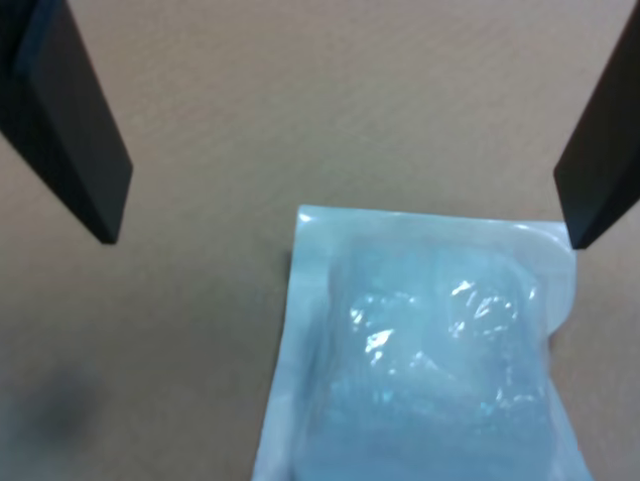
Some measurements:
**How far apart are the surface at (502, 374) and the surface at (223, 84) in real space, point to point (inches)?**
6.2 inches

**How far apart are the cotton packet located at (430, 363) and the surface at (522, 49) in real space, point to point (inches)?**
7.0 inches

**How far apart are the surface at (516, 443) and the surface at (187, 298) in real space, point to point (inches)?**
3.5 inches

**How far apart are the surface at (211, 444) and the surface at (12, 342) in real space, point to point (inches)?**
2.2 inches

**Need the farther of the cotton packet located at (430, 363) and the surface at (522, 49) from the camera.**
the surface at (522, 49)

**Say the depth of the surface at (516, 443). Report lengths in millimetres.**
The surface at (516, 443) sits about 110 millimetres away.

